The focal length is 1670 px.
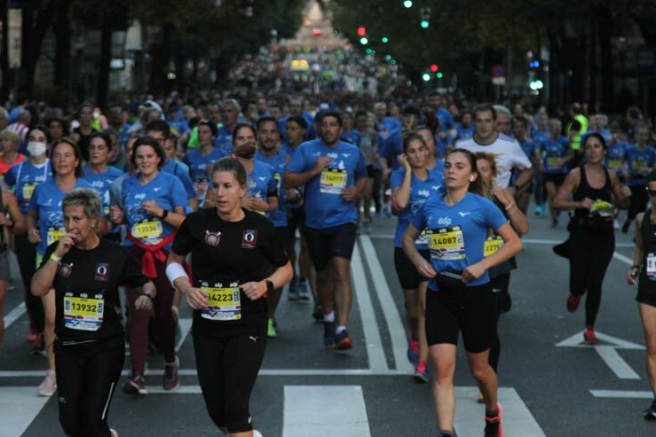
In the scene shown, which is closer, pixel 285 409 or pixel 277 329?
pixel 285 409

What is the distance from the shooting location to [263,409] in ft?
34.6

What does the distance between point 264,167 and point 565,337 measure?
3.02 meters

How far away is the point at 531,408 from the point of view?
35.1ft

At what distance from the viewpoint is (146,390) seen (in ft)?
36.9

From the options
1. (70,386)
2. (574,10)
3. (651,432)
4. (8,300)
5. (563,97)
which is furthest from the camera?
(563,97)

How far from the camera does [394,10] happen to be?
66043 millimetres

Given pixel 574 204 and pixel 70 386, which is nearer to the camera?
pixel 70 386

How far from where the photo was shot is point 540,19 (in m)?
51.1

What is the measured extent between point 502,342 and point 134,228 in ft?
12.3

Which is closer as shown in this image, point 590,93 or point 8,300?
point 8,300

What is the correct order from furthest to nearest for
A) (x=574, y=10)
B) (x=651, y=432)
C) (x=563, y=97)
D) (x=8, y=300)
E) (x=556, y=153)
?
1. (x=563, y=97)
2. (x=574, y=10)
3. (x=556, y=153)
4. (x=8, y=300)
5. (x=651, y=432)

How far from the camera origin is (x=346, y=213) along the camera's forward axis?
13366mm

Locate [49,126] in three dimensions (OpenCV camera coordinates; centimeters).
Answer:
(-288, -95, 1726)

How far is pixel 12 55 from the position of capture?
79076 millimetres

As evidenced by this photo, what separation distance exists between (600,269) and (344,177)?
2172mm

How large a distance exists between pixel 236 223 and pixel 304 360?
4856 millimetres

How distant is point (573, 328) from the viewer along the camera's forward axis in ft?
47.6

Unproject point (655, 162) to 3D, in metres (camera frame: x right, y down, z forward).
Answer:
(4.22, -0.72, 21.66)

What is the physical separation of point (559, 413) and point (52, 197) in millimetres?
3660

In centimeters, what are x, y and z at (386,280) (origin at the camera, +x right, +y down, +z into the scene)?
(63, 67, 1804)

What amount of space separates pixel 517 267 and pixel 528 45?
52.8m

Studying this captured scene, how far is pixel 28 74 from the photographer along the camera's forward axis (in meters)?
42.6
